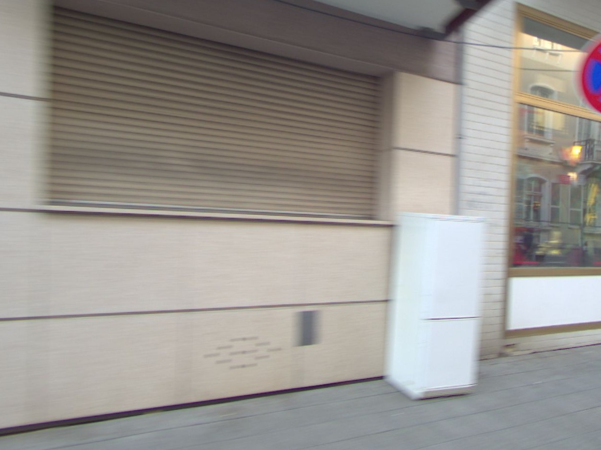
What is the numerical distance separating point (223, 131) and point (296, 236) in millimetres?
1006

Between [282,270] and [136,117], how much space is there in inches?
61.4

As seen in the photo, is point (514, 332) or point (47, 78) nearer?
point (47, 78)

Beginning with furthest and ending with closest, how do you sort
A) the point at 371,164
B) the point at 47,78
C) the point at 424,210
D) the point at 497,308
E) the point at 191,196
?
the point at 497,308 → the point at 371,164 → the point at 424,210 → the point at 191,196 → the point at 47,78

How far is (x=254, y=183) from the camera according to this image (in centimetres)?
436

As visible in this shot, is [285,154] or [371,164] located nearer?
[285,154]

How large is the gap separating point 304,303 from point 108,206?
1659 mm

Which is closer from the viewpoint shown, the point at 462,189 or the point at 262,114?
the point at 262,114

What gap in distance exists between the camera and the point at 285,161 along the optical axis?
14.5ft

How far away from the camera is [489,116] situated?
532cm

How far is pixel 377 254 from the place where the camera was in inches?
181

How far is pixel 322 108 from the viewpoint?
4608 mm

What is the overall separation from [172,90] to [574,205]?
4.97 metres

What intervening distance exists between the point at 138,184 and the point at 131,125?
1.39 ft

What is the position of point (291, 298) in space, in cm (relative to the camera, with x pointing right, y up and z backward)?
(-7, -58, -419)

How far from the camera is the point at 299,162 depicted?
454 centimetres

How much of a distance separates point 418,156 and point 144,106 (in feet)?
7.87

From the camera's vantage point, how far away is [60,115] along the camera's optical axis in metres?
3.74

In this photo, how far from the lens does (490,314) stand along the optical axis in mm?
5358

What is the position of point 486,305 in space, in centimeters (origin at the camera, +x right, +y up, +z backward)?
(203, -85, -539)

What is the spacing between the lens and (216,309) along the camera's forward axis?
392 cm

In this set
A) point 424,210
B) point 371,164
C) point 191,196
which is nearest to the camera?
point 191,196

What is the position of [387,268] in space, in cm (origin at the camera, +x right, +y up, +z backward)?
(80, -38, -459)
